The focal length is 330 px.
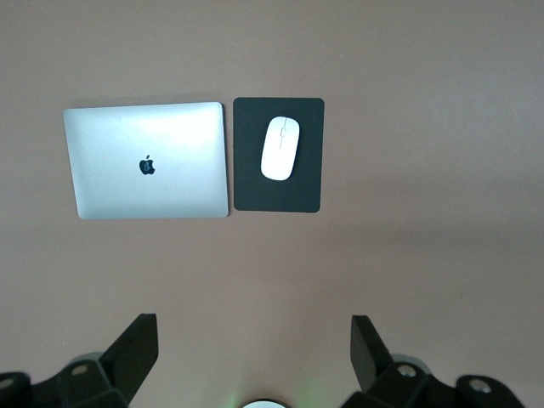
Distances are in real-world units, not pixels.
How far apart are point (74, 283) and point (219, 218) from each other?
0.347 meters

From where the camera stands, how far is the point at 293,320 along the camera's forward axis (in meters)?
0.670

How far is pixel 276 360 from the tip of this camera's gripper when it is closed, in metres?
0.587

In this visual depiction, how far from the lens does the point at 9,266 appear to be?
0.688m

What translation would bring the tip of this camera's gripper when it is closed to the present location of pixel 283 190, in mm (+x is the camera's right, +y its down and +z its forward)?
(27, -94, 457)

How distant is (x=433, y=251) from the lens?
62.5cm

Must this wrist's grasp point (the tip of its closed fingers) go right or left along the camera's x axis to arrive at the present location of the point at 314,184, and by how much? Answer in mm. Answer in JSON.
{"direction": "right", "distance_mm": 84}

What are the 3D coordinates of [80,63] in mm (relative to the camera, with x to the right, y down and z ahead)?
(-357, -265, 599)

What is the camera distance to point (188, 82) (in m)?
0.594

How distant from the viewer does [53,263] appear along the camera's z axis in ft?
2.232

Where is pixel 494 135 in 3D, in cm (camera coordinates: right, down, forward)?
(38.8, -12.8, 57.7)

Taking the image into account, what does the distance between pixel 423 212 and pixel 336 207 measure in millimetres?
162

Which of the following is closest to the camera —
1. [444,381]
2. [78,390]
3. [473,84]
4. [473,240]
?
[78,390]

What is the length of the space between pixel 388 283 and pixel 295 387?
30.0cm

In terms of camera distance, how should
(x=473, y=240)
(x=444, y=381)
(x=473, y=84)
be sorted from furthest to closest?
1. (x=444, y=381)
2. (x=473, y=240)
3. (x=473, y=84)

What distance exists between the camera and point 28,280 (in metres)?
0.691

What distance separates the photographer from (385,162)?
1.966ft

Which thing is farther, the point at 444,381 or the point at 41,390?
the point at 444,381

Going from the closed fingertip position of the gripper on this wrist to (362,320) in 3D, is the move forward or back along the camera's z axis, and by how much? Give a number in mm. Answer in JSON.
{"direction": "back", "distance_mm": 19}

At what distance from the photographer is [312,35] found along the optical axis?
1.855ft

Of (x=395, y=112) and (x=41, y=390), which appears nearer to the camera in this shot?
(x=41, y=390)

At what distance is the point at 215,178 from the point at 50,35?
39.4 cm

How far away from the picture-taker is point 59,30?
590 millimetres

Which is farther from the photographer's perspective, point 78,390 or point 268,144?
point 268,144

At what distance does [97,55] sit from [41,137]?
19.4 centimetres

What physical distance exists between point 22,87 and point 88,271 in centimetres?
37.4

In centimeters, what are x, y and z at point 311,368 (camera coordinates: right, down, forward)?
(7.7, 33.8, 68.9)
